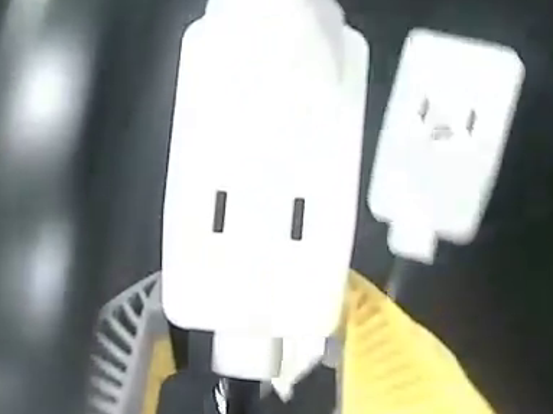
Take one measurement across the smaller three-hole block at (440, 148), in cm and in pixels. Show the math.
Physical size ~ 3.1 cm
Edge pixels: (379, 132), (499, 164)
Apparent size = sqrt((499 - 379)**2 + (164 - 132)**2) = 124 px
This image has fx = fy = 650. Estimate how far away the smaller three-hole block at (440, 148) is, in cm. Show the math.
Depth = focal length * physical size / apparent size = 650 * 3.1 / 124 = 16.2 cm
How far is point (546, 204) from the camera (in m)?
0.180
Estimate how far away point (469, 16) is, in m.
0.184
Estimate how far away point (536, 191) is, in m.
0.180
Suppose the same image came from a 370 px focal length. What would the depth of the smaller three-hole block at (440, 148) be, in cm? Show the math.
Depth = focal length * physical size / apparent size = 370 * 3.1 / 124 = 9.2 cm
